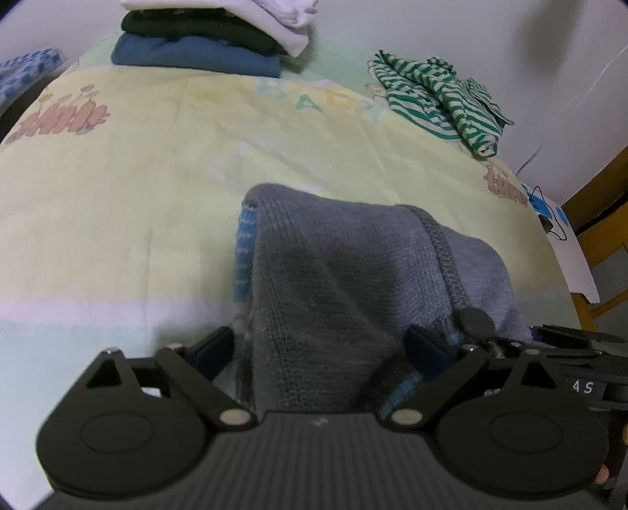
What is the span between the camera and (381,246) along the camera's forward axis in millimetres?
151

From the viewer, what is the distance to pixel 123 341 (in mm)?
130

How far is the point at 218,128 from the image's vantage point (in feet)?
0.778

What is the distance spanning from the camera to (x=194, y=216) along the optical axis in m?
0.185

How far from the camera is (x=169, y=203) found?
0.597 feet

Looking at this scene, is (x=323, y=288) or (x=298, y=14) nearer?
(x=323, y=288)

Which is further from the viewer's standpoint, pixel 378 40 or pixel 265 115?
pixel 378 40

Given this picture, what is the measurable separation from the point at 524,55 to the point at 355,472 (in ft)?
2.776

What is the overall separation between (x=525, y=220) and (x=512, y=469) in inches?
18.19

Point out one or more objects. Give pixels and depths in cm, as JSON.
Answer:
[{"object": "pale yellow sheet", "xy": [117, 203], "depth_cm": 16.6}]

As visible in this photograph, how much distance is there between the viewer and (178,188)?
191 mm

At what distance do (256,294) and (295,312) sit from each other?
0.70 inches

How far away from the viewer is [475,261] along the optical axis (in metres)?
0.181

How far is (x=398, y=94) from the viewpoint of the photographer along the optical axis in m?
0.386

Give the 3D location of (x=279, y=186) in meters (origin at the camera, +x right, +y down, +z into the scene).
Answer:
(-0.023, -0.039, 0.147)

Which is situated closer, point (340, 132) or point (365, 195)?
point (365, 195)

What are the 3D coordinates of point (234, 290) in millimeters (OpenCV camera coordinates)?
(-52, 17, 166)

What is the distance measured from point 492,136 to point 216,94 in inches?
15.84
